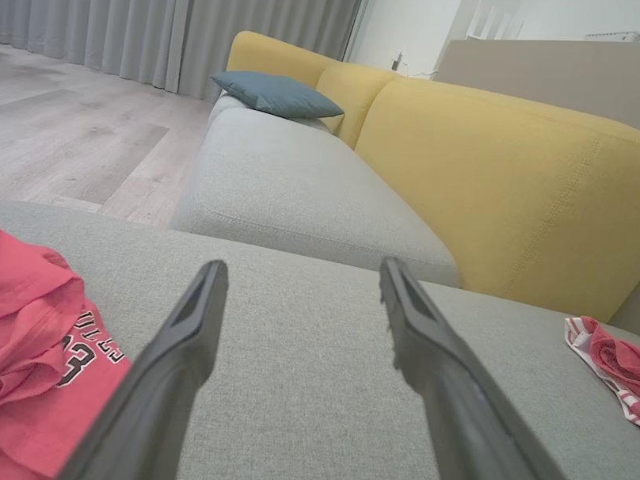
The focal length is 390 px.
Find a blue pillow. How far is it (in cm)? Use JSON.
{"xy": [274, 94], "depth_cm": 167.0}
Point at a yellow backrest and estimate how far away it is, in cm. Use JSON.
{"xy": [545, 189], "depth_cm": 67.9}
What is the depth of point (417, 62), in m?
2.012
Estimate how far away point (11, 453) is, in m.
0.181
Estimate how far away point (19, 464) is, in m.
0.180
